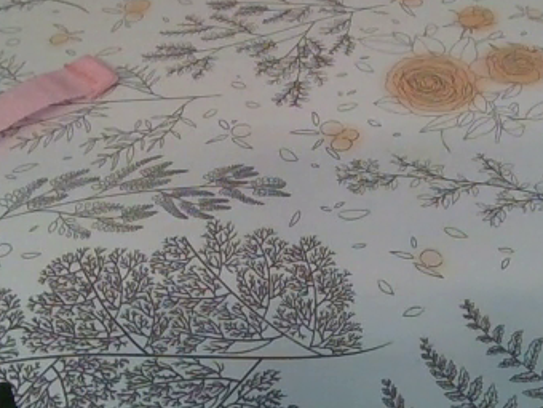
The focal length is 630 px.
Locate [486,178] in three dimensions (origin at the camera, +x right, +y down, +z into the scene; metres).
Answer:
(0.081, -0.010, 0.229)

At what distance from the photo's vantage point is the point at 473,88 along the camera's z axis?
0.26 metres

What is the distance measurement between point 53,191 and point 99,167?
1.9cm

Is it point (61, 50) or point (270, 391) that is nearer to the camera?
point (270, 391)

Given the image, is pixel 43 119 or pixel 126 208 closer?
pixel 126 208

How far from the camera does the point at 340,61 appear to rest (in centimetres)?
28.1

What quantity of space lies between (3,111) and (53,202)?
0.181ft

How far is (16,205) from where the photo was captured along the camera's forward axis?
240 millimetres

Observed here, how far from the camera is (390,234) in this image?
217mm

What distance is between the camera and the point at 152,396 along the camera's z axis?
18.7 centimetres

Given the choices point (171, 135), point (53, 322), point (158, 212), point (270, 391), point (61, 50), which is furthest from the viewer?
point (61, 50)

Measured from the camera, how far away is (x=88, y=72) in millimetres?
282

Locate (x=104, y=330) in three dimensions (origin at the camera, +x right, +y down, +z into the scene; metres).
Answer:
(-0.052, 0.039, 0.203)

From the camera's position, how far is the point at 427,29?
292 mm

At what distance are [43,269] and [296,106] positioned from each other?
11.7 centimetres

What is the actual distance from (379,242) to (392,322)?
0.03 meters

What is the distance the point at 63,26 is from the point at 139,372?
0.20m

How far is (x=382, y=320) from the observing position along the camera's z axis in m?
0.20

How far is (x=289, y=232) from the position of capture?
221 mm

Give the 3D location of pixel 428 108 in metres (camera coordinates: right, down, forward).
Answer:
(0.066, -0.040, 0.257)

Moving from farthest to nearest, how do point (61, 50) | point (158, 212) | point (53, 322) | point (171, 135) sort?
point (61, 50) → point (171, 135) → point (158, 212) → point (53, 322)

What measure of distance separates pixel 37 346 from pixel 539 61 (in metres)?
0.23

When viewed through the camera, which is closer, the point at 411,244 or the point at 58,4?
the point at 411,244
